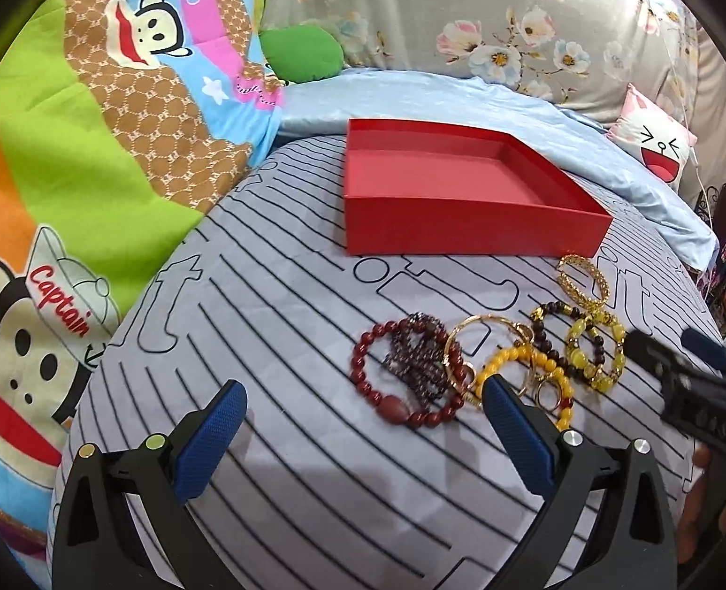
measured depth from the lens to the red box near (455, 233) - 8 inches
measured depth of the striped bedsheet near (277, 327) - 7 inches
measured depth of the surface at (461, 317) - 7 inches
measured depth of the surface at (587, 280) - 8 inches
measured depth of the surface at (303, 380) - 6 inches
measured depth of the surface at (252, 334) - 6 inches
